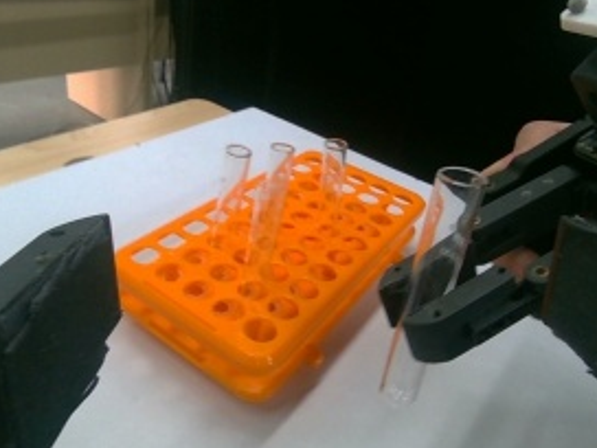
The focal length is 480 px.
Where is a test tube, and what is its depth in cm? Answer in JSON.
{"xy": [457, 194], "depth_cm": 14.8}
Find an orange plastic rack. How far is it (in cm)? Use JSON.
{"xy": [244, 315], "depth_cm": 26.3}
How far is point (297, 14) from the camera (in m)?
1.296
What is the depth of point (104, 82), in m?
1.968
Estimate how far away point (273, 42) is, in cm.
138.8
